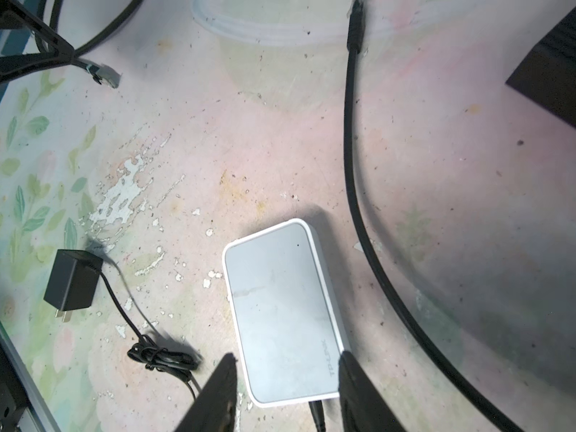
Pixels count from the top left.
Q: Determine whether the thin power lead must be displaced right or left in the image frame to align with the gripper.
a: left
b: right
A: a
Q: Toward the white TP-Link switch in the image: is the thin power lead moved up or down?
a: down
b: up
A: b
